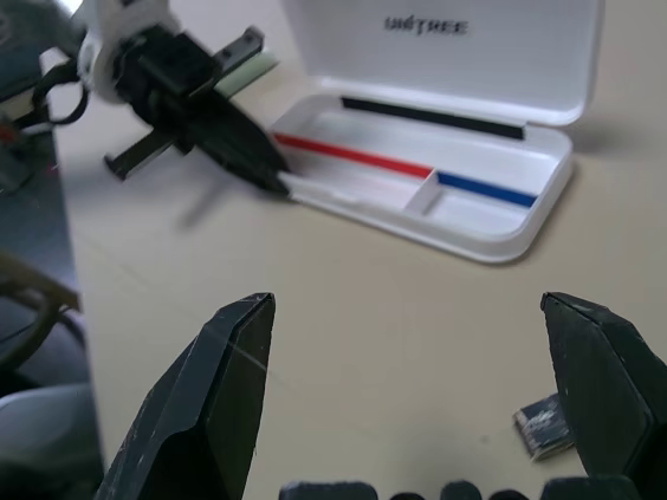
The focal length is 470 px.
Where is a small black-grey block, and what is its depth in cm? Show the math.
Location: (545, 424)
Endpoints: (533, 403), (554, 453)
Span in the image = sqrt((554 - 533)**2 + (453 - 403)**2) = 54 px
Real span ~ 1.9 cm
Distance = focal length * real span / span in the image = 470 * 1.9 / 54 = 16.5 cm
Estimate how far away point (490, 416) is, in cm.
18.5
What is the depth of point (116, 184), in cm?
36.7
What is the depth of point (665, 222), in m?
0.218
